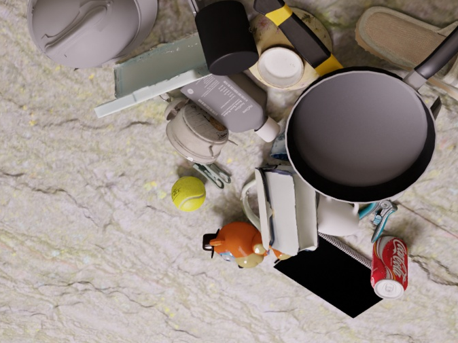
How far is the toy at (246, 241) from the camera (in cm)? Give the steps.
Edge pixels: (203, 237), (290, 256)
True span ~ 17.0 cm
Span in the image = sqrt((290 - 203)**2 + (256 - 237)**2) = 89 px
Focal length ~ 620 px
Distance from the camera = focal length * true span / span in the image = 620 * 17.0 / 89 = 118.4 cm
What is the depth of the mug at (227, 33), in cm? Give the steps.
Edge pixels: (216, 1), (237, 73)
True span ~ 11.5 cm
Span in the image = sqrt((237 - 216)**2 + (73 - 1)**2) = 75 px
Distance from the camera = focal length * true span / span in the image = 620 * 11.5 / 75 = 95.1 cm
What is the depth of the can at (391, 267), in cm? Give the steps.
Edge pixels: (389, 235), (389, 298)
True span ~ 11.4 cm
Span in the image = 298 - 235 = 63 px
Distance from the camera = focal length * true span / span in the image = 620 * 11.4 / 63 = 112.2 cm
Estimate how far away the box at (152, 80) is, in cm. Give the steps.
Edge pixels: (94, 109), (207, 65)
True span ~ 19.4 cm
Span in the image = sqrt((207 - 94)**2 + (109 - 65)**2) = 121 px
Distance from the camera = focal length * true span / span in the image = 620 * 19.4 / 121 = 99.4 cm
